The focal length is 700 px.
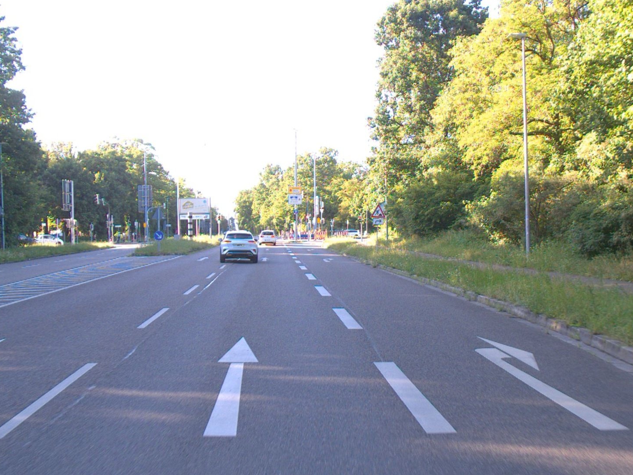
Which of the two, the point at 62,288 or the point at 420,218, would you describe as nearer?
the point at 62,288

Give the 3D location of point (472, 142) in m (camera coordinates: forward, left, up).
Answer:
(32.73, -7.32, 4.25)

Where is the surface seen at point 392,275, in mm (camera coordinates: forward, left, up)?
(26311, -2868, -1357)

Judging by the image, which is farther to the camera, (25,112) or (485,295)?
(25,112)

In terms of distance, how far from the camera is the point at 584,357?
883 centimetres

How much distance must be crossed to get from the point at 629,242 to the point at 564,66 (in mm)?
5494

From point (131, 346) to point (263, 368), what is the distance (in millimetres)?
2464

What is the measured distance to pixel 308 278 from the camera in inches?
958

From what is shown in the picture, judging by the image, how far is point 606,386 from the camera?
23.5ft

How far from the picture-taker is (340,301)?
52.5 feet

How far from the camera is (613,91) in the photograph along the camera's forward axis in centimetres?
1855

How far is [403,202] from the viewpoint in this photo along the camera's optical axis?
50.7m

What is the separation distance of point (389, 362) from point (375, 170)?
180ft

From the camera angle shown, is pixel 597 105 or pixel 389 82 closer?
pixel 597 105

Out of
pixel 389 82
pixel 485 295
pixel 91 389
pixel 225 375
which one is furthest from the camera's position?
pixel 389 82

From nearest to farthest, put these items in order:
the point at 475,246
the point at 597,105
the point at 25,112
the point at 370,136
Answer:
the point at 597,105 < the point at 475,246 < the point at 370,136 < the point at 25,112

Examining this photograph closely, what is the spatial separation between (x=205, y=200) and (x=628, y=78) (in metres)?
59.4

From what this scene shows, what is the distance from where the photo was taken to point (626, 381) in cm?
734

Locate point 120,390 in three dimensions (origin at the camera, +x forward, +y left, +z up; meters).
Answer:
(7.02, 1.93, -1.43)

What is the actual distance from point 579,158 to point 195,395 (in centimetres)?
2362

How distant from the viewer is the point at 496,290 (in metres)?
15.6

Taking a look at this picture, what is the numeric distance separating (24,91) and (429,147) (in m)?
34.7

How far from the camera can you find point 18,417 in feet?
19.7
